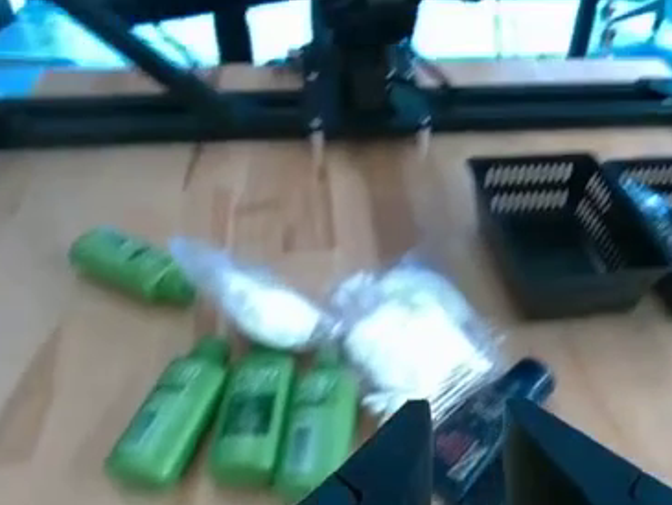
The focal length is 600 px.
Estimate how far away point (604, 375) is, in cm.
39.8
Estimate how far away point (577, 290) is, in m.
0.41
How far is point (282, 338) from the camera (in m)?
0.35
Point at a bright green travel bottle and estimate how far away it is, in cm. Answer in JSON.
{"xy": [151, 454], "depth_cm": 31.2}
